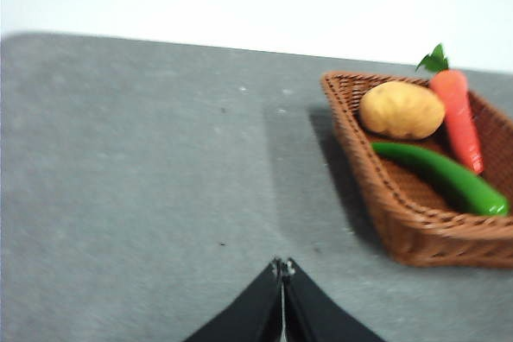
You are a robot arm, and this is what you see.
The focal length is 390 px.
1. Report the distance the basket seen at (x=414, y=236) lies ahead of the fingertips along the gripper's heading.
0.124 m.
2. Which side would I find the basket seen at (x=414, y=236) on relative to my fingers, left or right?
Right.
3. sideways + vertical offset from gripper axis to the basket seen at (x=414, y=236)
0.089 m to the right; 0.049 m down.
